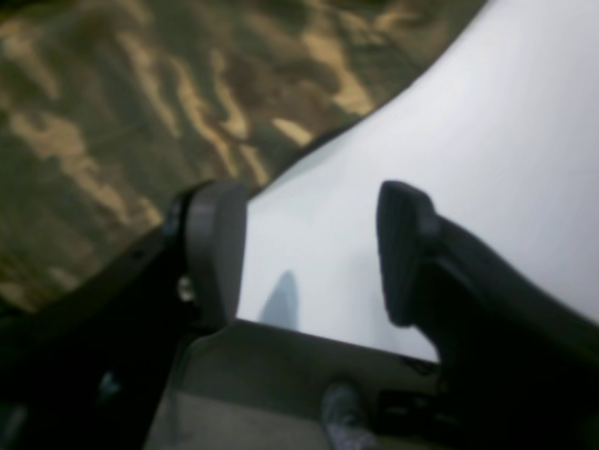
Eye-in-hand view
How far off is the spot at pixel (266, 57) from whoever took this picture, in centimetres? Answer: About 17.0 cm.
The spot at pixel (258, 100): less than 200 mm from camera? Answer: Yes.
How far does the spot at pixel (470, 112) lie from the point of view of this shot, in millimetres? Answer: About 169 mm.
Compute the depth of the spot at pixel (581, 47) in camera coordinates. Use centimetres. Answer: About 16.6 cm.
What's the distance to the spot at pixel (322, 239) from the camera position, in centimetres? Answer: About 17.6 cm.
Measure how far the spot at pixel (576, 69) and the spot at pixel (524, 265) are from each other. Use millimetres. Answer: About 102 mm.
